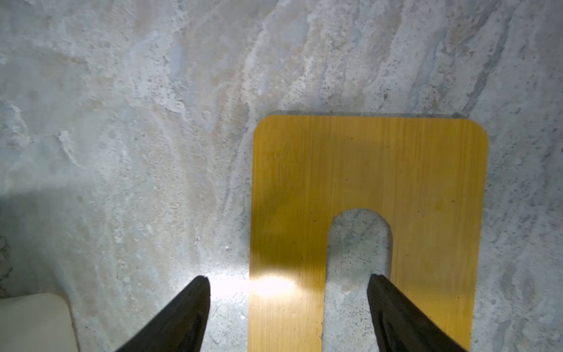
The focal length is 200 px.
<question>Which way is the yellow slotted lid at pixel [365, 164] from the gripper, left or right? Answer in JSON.</question>
<answer>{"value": "right"}</answer>
<question>Forward gap along the gripper's pointing direction between gripper tips and the yellow slotted lid at pixel [365, 164]? Report lengths in cm. Answer in JSON.</question>
<answer>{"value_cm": 4.1}</answer>
<question>Using the camera on my hand, how far up or down is the yellow slotted lid at pixel [365, 164] from where I point? Report lengths in cm. Answer in JSON. Use signs: + is up.</question>
<answer>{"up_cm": 4.2}</answer>
